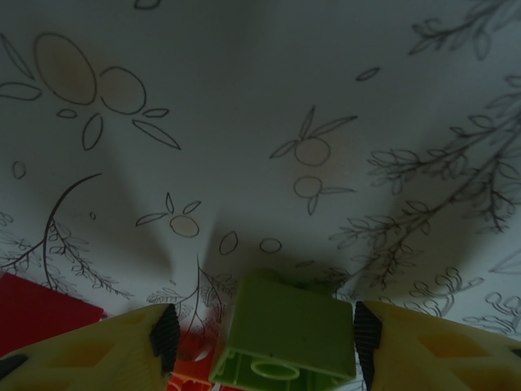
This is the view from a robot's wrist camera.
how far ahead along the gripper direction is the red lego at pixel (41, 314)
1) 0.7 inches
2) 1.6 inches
1)
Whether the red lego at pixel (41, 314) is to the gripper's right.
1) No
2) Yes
1)
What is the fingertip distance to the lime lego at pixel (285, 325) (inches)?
0.5 inches
